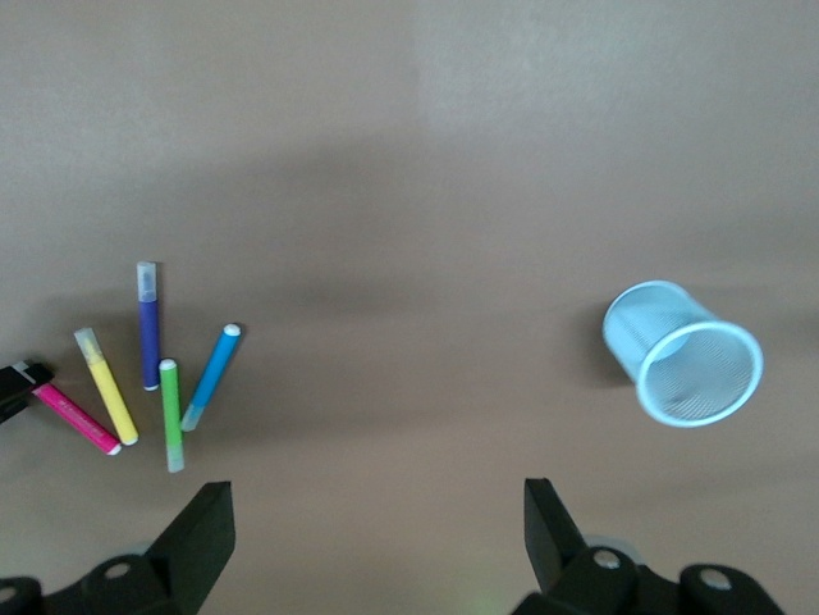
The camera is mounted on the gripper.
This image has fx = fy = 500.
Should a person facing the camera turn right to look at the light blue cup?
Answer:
No
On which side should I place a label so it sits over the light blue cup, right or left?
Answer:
Right
